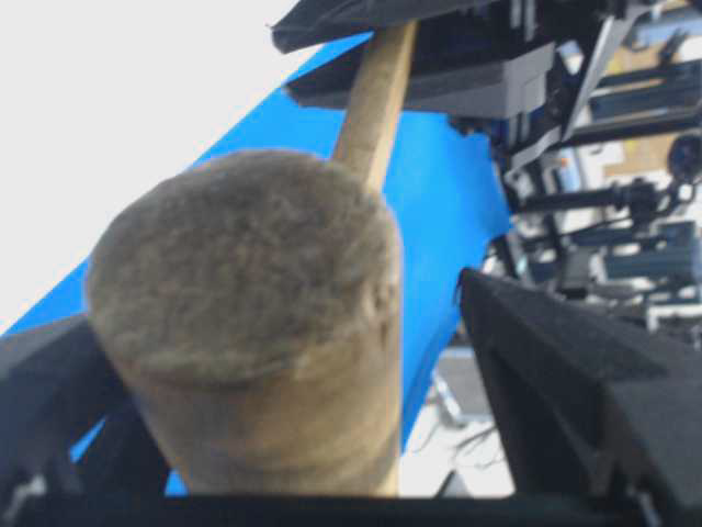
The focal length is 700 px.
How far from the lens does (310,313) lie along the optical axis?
0.269 ft

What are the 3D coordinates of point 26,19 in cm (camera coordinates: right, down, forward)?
(-13.2, -10.2, 29.4)

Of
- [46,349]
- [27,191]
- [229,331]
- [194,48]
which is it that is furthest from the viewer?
[194,48]

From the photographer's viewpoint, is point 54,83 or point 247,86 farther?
point 247,86

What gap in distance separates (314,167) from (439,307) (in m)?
0.545

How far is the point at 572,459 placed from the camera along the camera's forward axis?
0.125m

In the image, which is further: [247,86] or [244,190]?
[247,86]

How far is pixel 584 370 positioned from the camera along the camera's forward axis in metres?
0.097

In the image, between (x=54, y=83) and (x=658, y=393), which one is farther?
(x=54, y=83)

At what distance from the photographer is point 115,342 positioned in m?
0.082

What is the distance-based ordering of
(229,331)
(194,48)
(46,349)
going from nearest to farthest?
(229,331), (46,349), (194,48)

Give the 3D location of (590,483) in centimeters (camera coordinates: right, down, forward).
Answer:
(4.3, 3.8, 12.0)

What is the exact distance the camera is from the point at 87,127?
0.325 m

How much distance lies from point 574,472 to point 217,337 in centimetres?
7.6

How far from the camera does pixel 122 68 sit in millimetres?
345

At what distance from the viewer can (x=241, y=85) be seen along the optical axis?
1.386ft

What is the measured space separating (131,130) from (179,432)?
28.5 cm

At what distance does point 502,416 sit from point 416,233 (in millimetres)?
479

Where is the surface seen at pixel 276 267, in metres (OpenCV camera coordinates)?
(-0.008, 0.001, 0.087)

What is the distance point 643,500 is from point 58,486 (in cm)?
7.4

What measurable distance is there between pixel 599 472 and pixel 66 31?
0.303 m

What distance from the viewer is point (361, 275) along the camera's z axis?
8.6cm

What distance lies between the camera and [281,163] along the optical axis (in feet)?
0.329
